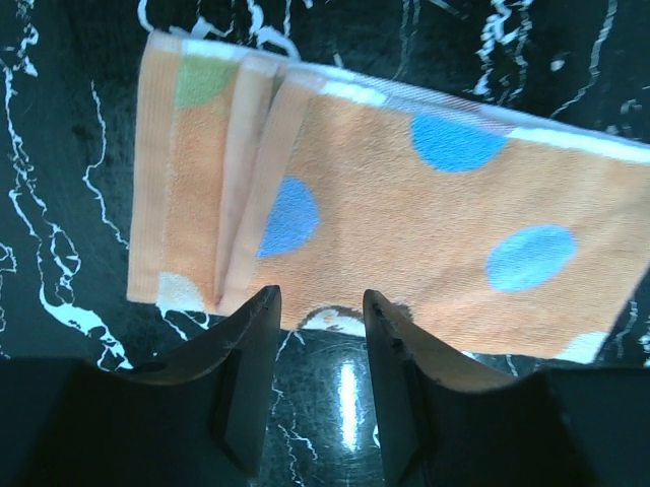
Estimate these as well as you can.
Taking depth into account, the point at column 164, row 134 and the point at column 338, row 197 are 3 inches apart.
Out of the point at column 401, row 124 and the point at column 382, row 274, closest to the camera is the point at column 401, row 124.
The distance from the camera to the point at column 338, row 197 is 7 inches.
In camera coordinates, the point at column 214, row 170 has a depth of 7 inches.
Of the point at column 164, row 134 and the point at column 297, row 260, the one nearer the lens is the point at column 164, row 134.
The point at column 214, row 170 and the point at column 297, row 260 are 2 inches apart.
